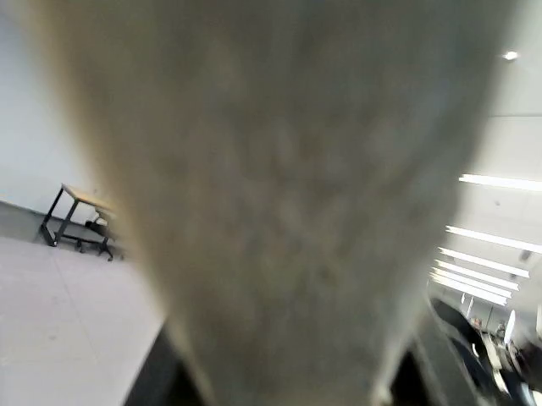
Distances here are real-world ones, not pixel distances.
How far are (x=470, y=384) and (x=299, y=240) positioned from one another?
0.142ft

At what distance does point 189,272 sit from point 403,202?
0.043 metres

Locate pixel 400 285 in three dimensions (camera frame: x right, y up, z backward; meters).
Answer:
(0.024, -0.014, -0.052)

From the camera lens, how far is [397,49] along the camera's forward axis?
0.042 metres

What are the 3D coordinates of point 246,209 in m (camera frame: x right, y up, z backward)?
(-0.006, 0.001, -0.047)

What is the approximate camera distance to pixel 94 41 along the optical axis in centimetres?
4.1

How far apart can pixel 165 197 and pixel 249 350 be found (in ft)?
0.118

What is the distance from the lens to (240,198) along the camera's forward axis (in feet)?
0.152

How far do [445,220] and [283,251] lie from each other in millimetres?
32

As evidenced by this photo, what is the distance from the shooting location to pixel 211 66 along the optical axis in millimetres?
41

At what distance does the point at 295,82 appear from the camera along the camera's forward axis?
42mm

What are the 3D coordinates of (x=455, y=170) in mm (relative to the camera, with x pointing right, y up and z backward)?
(32, 9, -48)

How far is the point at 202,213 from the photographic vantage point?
0.047 metres

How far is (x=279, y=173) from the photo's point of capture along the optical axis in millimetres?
45

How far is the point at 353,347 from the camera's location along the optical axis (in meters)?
0.056

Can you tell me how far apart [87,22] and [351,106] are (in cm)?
4.5

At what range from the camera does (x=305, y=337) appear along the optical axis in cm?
5.4

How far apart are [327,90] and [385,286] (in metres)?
0.039
